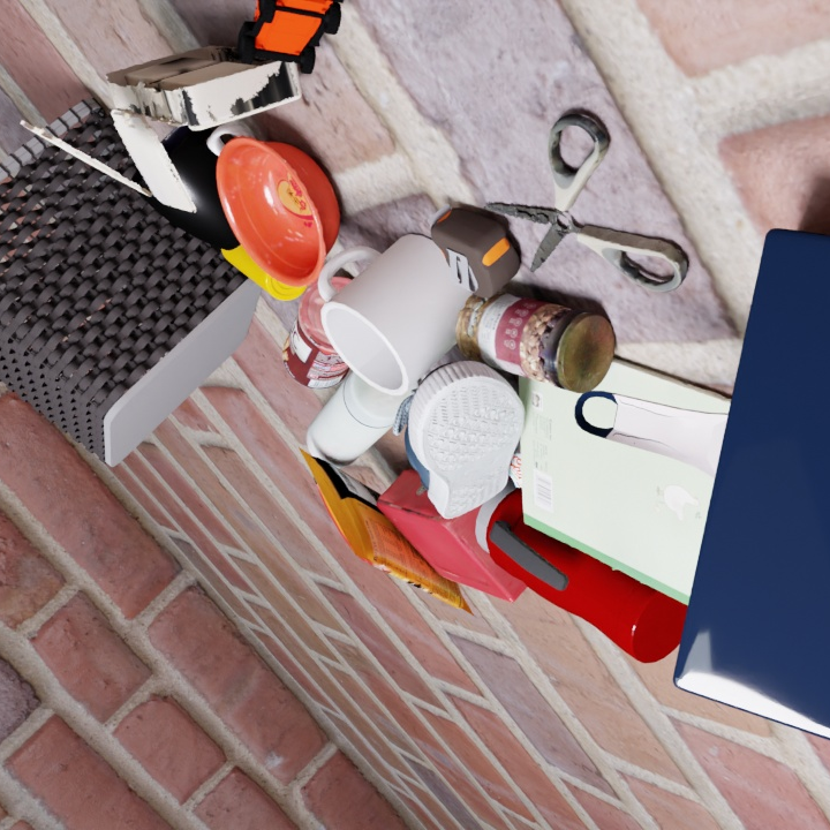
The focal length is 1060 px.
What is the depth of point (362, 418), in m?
1.047
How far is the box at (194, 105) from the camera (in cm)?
77.3
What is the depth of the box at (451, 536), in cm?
106.1
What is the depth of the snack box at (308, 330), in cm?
98.6
